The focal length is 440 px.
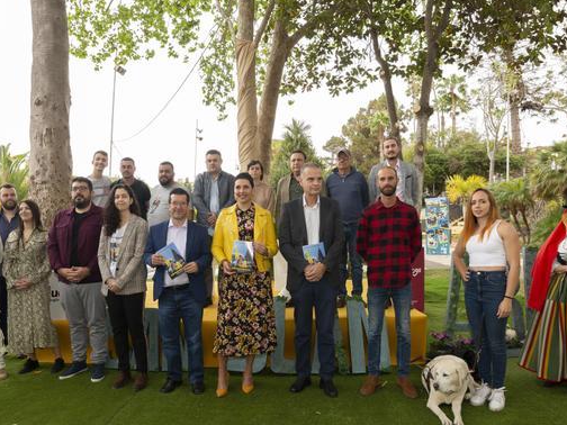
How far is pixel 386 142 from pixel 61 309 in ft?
13.7

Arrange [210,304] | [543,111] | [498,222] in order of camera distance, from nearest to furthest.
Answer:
[498,222], [210,304], [543,111]

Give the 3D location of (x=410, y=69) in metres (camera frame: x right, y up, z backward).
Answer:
(2.06, 2.34, -7.46)

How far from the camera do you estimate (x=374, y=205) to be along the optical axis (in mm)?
3993

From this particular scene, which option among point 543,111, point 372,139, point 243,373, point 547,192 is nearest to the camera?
point 243,373

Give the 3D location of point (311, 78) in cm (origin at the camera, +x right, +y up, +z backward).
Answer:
(56, 277, -939)

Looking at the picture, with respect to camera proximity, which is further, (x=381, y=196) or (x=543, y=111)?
(x=543, y=111)

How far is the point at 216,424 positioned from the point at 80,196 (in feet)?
8.28

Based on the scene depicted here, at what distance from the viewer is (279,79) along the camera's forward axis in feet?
30.6

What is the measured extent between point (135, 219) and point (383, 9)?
5073 millimetres

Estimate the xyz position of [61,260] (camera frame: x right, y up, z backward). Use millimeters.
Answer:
(-2156, -468, -4246)

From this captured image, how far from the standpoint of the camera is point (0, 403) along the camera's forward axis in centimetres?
382

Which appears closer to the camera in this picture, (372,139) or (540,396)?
(540,396)

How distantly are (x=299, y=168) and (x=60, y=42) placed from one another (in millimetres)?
3380

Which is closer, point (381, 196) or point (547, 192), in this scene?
point (381, 196)

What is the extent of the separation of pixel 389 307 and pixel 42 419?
3.36m

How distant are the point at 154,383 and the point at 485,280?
10.3 ft

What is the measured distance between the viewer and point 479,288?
3.61 meters

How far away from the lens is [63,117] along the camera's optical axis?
5.54 m

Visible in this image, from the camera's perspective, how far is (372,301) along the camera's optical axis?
3.88m

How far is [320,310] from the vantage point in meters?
3.88

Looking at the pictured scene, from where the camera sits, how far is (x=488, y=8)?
622cm

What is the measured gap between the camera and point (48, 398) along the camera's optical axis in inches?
153
